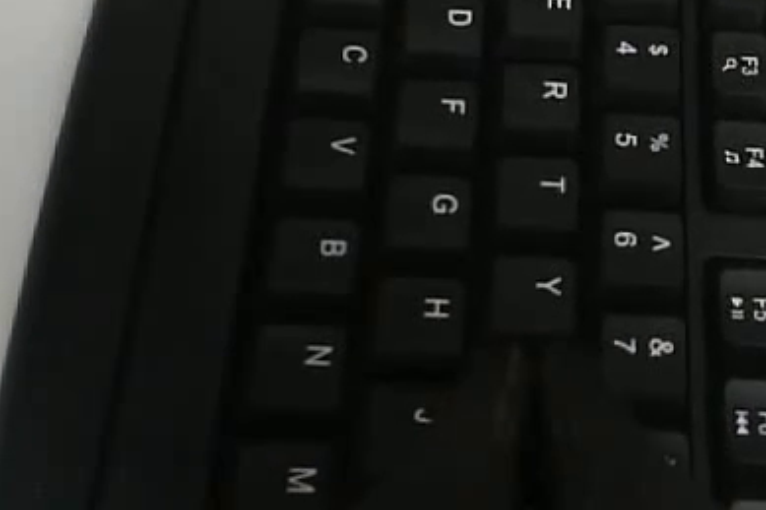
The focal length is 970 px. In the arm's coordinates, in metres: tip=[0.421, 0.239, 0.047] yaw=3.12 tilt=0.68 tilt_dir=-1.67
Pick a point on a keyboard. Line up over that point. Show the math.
Keyboard: at (455, 63)
Spot straight below the gripper: (507, 475)
Offset right in the image ≈ -0.012 m
Offset up in the image ≈ 0.074 m
Image right, in the arm's axes = (cos(yaw), sin(yaw)) = (cos(3.12), sin(3.12)) = (-1.000, 0.022)
Image up, in the arm's axes = (-sin(yaw), cos(yaw)) = (-0.022, -1.000)
Move = offset right * image right + offset up * image up = -0.012 * (-1.000, 0.022) + 0.074 * (-0.022, -1.000) = (0.010, -0.074) m
Goal = tip + move = (0.421, 0.239) + (0.010, -0.074) = (0.431, 0.165) m
Distance to move = sqrt(0.010^2 + (-0.074)^2) = 0.075 m
Lined up before the move (within 0.02 m)? 0.075 >= 0.02, so no
